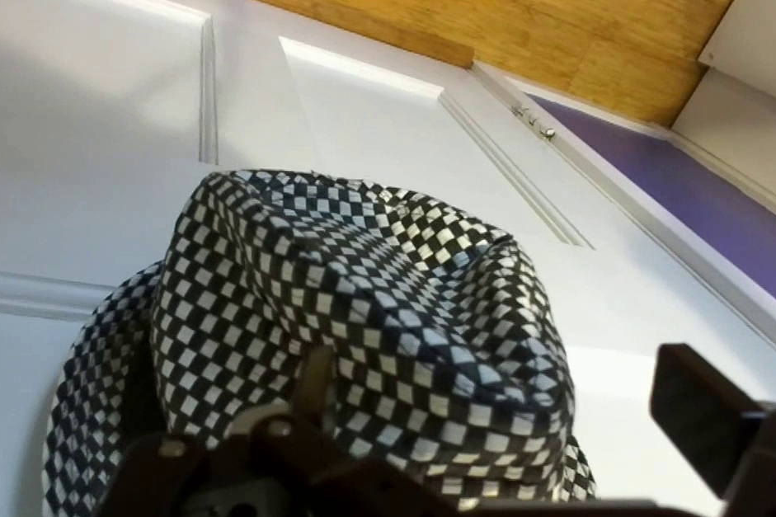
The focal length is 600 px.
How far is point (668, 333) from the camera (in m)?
0.518
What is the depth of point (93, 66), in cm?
59.6
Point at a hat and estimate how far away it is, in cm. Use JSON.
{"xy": [316, 258], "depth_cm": 18.2}
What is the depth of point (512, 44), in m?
1.246
